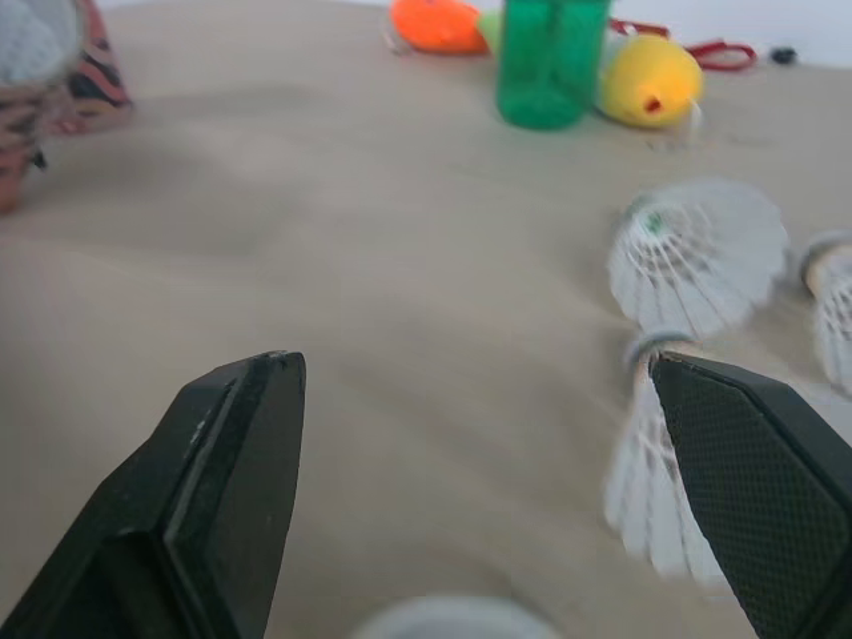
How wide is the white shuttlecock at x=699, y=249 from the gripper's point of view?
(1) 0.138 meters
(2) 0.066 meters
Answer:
2
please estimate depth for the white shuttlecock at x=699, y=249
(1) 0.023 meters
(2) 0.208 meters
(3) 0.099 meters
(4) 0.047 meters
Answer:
2
